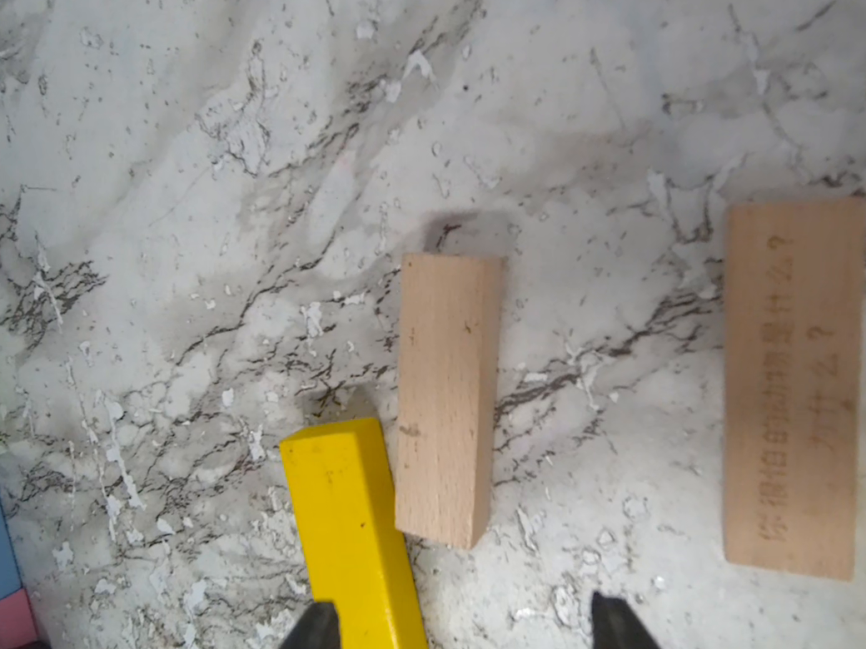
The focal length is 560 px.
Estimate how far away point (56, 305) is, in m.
0.233
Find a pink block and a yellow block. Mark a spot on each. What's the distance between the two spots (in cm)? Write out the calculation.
Pink block: at (0, 625), depth ~ 25.8 cm
Yellow block: at (339, 476), depth ~ 16.7 cm
Offset in the image plane ~ 19.6 cm
Depth offset = 25.8 - 16.7 = 9.1 cm
Distance = sqrt(offset in the image plane**2 + depth offset**2) = sqrt(19.6**2 + 9.1**2) = 21.6 cm
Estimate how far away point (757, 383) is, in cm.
12.1
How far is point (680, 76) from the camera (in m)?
0.132
